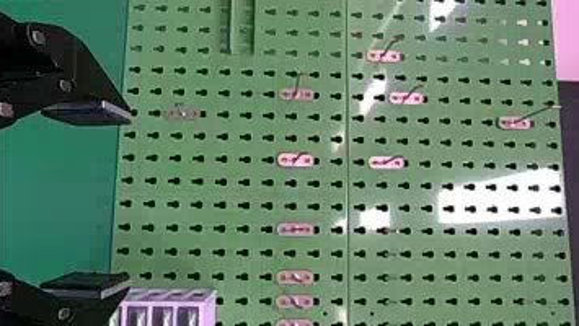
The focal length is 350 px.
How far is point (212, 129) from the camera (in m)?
0.767
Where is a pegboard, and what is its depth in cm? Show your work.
Pixel: (361, 92)
Opposite edges: (116, 195), (563, 195)
Size in the image = 563 - 116 = 447 px
Actual size: about 98.1 cm
Depth = focal length * actual size / size in the image = 350 * 98.1 / 447 = 76.8 cm
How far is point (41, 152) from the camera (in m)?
0.511
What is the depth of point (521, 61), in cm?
81.7
